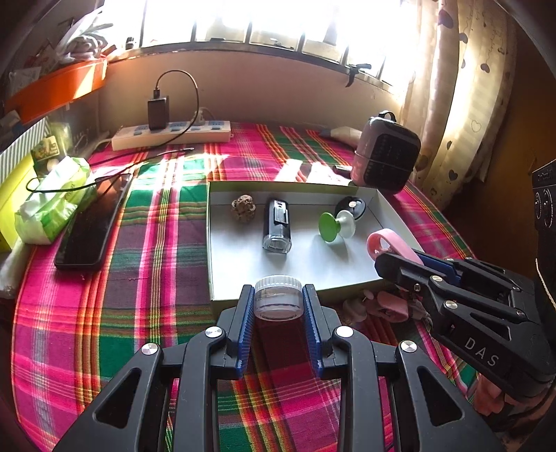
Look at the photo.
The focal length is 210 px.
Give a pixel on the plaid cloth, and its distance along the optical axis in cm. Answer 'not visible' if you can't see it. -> [139, 278], 16.7 cm
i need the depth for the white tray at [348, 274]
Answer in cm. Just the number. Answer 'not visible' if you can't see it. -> 21.7
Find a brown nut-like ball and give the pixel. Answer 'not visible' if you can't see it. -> [243, 208]
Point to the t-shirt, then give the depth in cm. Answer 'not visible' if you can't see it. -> not visible
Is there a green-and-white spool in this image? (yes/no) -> yes
